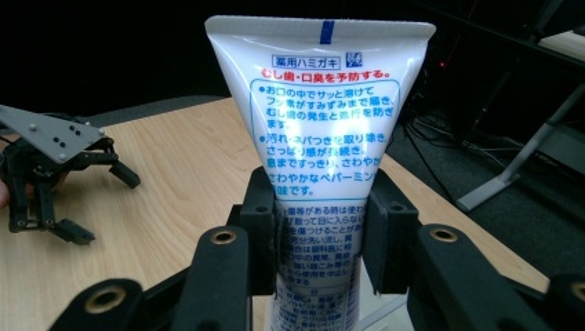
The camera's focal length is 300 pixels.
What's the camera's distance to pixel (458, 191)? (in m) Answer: 1.548 m
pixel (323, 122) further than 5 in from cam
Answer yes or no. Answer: no
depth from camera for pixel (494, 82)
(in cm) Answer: 172.3 cm
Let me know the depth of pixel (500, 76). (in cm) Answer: 168.9 cm
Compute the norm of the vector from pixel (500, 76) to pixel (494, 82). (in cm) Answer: 4.1 cm
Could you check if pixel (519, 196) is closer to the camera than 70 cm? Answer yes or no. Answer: no
